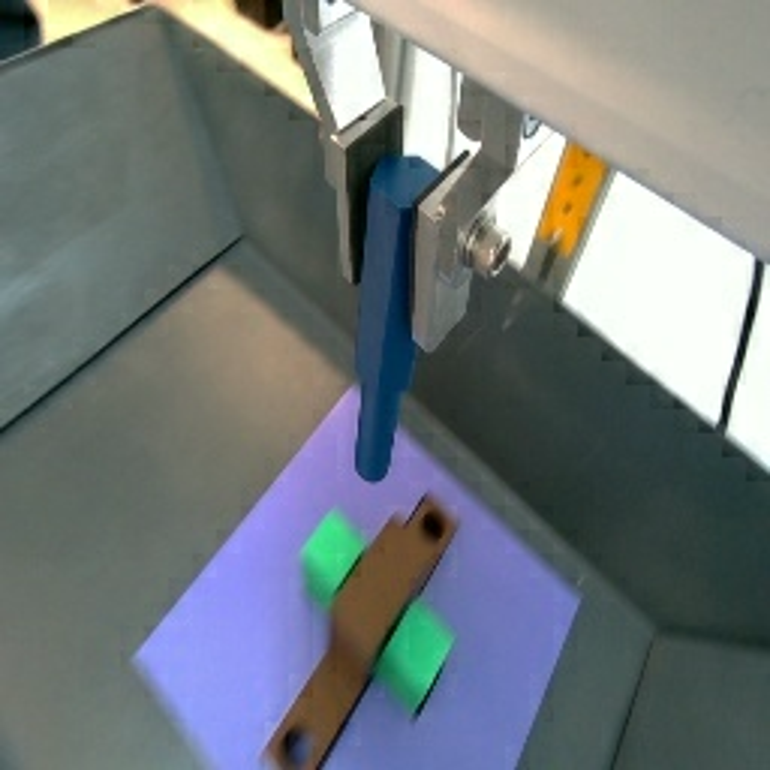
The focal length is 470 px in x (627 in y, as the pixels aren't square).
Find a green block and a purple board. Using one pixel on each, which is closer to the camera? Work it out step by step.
Green block: at (419, 648), depth ≈ 28.2 cm
Purple board: at (233, 654), depth ≈ 32.1 cm
Compare the depths: 28.2 < 32.1
Closer: green block
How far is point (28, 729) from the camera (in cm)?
33.5
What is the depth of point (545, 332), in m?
0.39
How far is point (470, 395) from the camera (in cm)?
45.1
